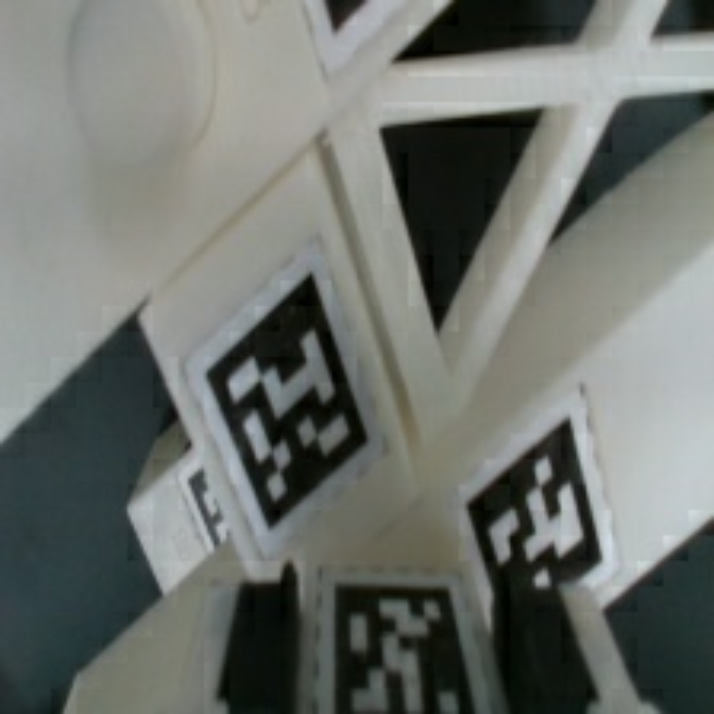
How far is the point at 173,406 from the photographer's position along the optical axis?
18.4 centimetres

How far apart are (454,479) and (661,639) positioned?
16.4 centimetres

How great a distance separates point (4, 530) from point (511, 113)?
0.673 feet

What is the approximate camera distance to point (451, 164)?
176mm

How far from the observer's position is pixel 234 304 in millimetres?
107

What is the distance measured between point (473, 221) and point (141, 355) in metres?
0.121

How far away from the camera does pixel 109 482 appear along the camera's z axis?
0.621 ft

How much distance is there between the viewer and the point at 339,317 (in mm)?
110

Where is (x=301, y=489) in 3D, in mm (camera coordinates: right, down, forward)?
(-14, 18, 117)

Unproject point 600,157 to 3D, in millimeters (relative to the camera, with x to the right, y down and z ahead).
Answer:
(85, -39, 179)

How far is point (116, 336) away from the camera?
178mm

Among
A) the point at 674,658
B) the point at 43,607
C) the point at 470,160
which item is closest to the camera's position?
the point at 470,160

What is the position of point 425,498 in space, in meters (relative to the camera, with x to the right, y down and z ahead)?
(0.015, 0.020, 0.120)

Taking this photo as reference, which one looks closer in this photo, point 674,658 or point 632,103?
point 632,103

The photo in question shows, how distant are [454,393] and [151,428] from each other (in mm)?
118

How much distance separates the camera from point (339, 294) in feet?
0.358

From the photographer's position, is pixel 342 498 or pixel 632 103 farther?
pixel 632 103

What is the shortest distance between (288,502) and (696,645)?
20.9 centimetres

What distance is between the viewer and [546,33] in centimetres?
16.8

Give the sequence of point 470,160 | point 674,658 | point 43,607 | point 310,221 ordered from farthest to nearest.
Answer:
point 674,658 → point 43,607 → point 470,160 → point 310,221

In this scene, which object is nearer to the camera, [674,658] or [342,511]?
[342,511]

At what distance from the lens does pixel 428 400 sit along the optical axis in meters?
0.122

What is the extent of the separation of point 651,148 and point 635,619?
117 mm
